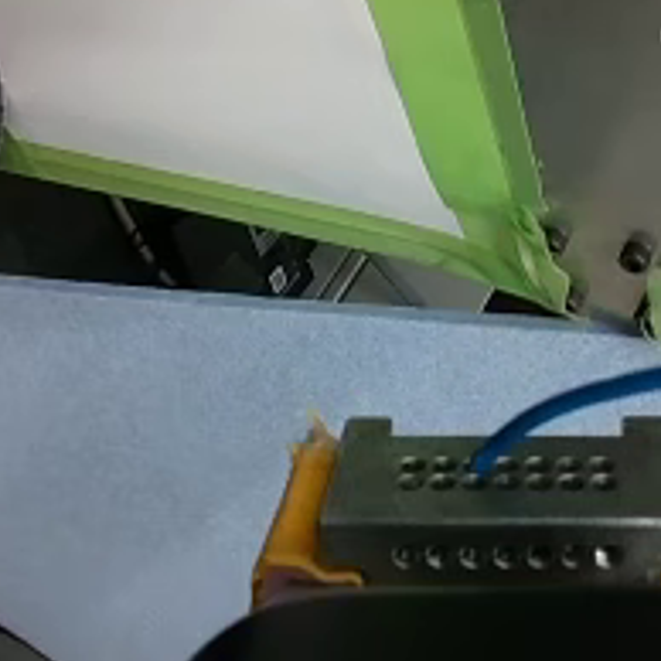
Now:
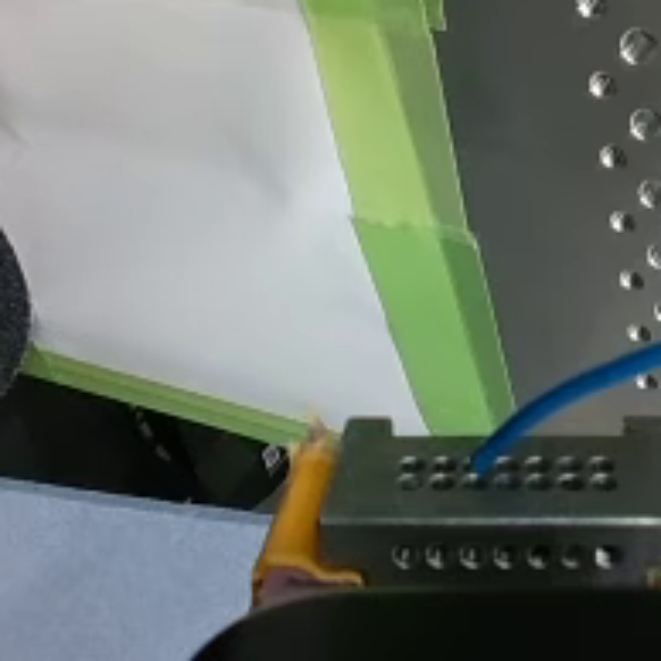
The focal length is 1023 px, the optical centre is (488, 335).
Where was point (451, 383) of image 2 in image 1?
[460, 128]
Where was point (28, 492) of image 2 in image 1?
[19, 286]
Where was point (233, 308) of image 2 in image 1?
[216, 62]
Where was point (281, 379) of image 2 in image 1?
[275, 147]
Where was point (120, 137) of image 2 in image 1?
out of view
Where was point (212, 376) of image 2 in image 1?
[202, 151]
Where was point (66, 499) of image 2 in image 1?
[58, 291]
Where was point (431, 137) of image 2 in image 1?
out of view
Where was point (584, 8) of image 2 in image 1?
out of view
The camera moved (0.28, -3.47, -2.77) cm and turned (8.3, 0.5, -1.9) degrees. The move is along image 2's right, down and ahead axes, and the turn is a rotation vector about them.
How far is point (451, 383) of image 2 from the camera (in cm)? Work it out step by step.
In image 1: (460, 128)
Lens distortion: small
Corrected for the turn = (460, 128) rotated by (-8.3, -0.5, 1.9) degrees = (456, 278)
Shift in y = 278 - 383 = -105 px
Pixels from centre = 278 - 335 = -57 px
Depth = (focal length × move down - pixels from centre × move ahead) / shift = (1023 × (-3.47) - (-57) × (-2.77)) / (-105) = (-3549.81 - 157.89) / (-105) = -3707.7 / (-105) = 35.3 cm
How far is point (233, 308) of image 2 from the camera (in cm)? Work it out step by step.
In image 1: (216, 62)
Lens distortion: small
Corrected for the turn = (216, 62) rotated by (-8.3, -0.5, 1.9) degrees = (221, 207)
Shift in y = 207 - 308 = -101 px
Pixels from centre = 207 - 335 = -128 px
Depth = (focal length × move down - pixels from centre × move ahead) / shift = (1023 × (-3.47) - (-128) × (-2.77)) / (-101) = (-3549.81 - 354.56) / (-101) = -3904.37 / (-101) = 38.7 cm
